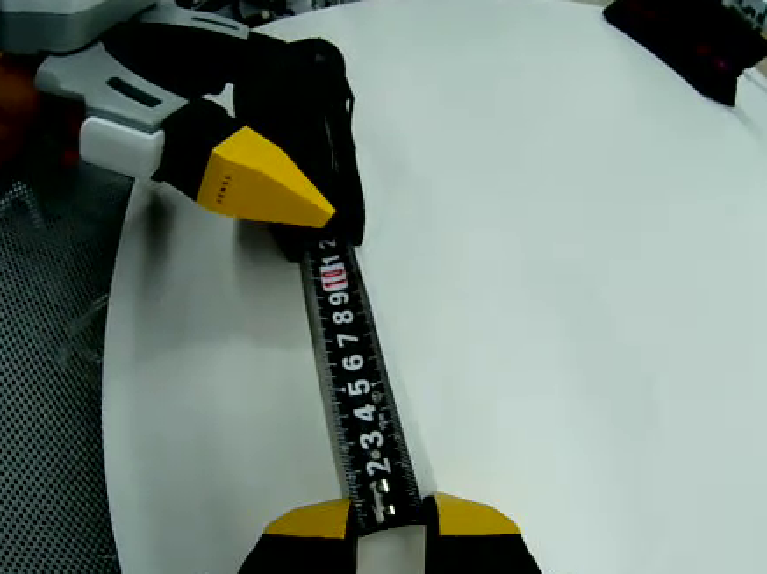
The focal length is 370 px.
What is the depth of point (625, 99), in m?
0.22
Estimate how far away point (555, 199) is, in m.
0.17
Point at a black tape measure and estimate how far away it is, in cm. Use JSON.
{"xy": [371, 444], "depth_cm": 11.2}
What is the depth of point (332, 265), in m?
0.16
